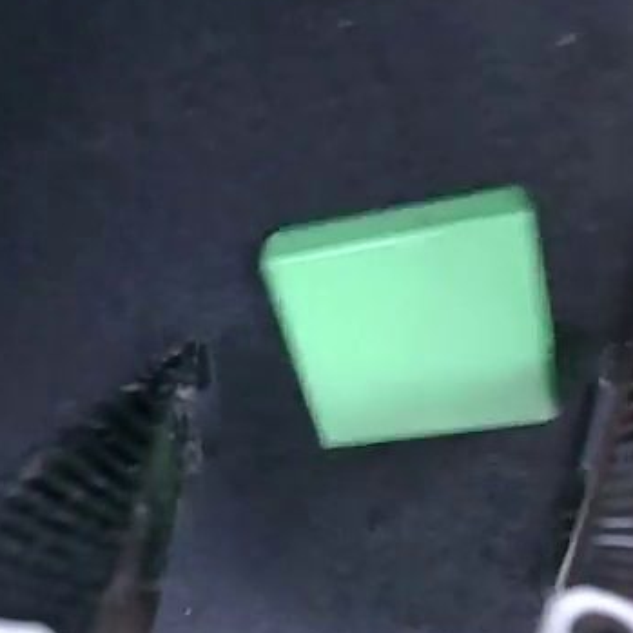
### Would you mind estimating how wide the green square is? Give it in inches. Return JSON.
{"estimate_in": 1.5}

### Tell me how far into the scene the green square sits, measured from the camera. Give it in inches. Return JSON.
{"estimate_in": 4.5}

